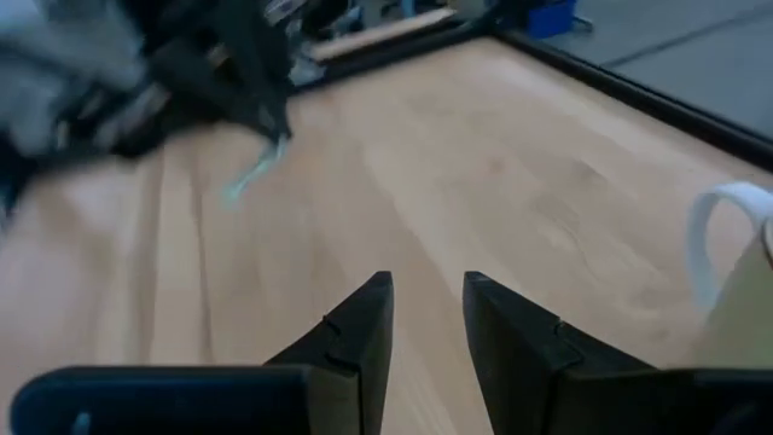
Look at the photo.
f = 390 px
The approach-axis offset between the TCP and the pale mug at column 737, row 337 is 5.0 centimeters.
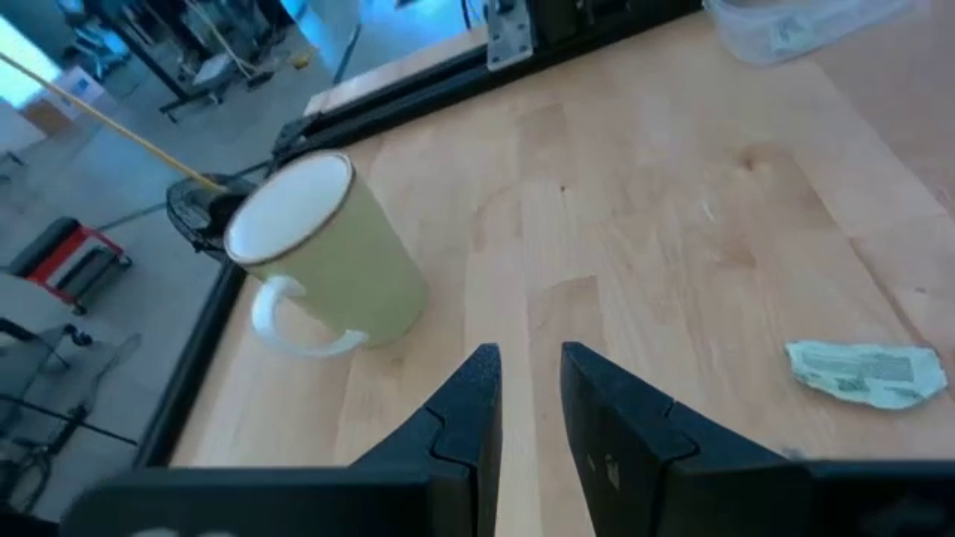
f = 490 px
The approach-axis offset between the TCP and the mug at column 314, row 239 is 16.8 centimeters.
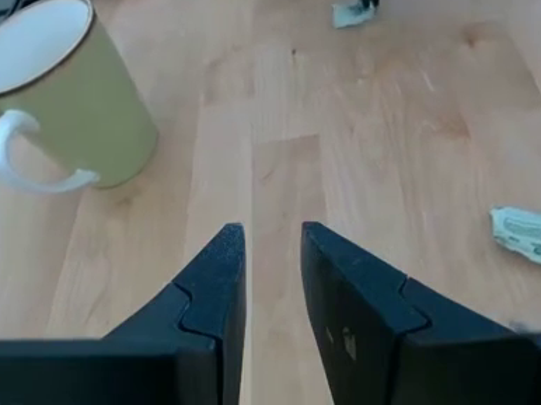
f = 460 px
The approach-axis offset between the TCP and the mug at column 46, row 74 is 16.5 centimeters.
